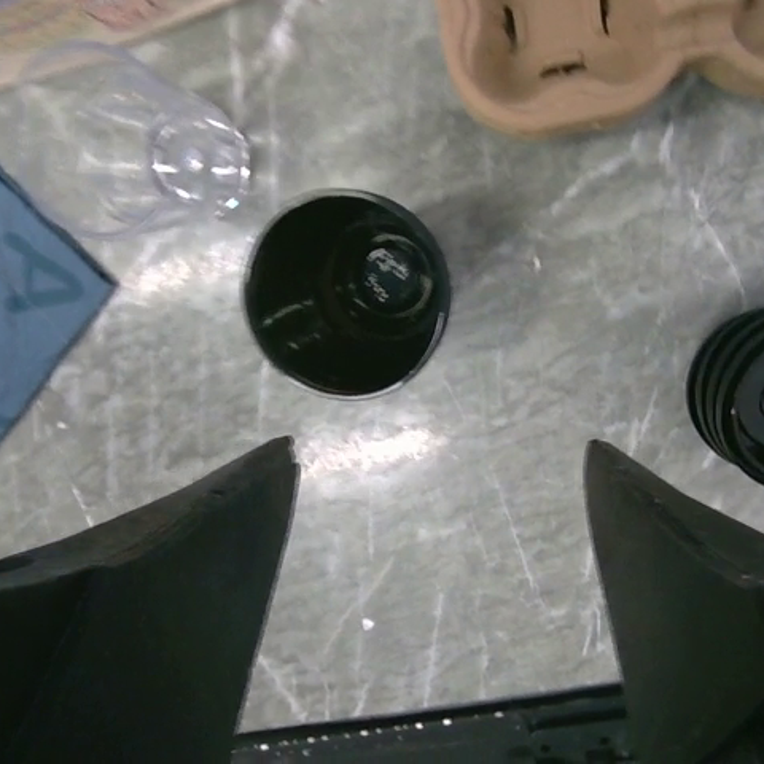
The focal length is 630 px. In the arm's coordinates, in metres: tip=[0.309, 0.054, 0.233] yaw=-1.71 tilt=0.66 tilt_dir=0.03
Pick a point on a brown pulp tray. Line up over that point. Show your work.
Brown pulp tray: pixel (540, 67)
Where the gripper would land: (506, 325)
Error right in the picture: about 0.018 m
Error up in the picture: about 0.132 m
Picture right, in the arm's axes = (cos(yaw), sin(yaw)) = (cos(-1.71), sin(-1.71)) = (-0.139, -0.990)
Picture up, in the arm's axes = (-sin(yaw), cos(yaw)) = (0.990, -0.139)
Move = error right * picture right + error up * picture up = 0.018 * (-0.139, -0.990) + 0.132 * (0.990, -0.139) = (0.128, -0.036) m
Target = tip + move = (0.309, 0.054) + (0.128, -0.036) = (0.437, 0.018) m
Distance to move = sqrt(0.128^2 + (-0.036)^2) = 0.133 m
Lined up already (within 0.02 m)? 0.133 >= 0.02, so no
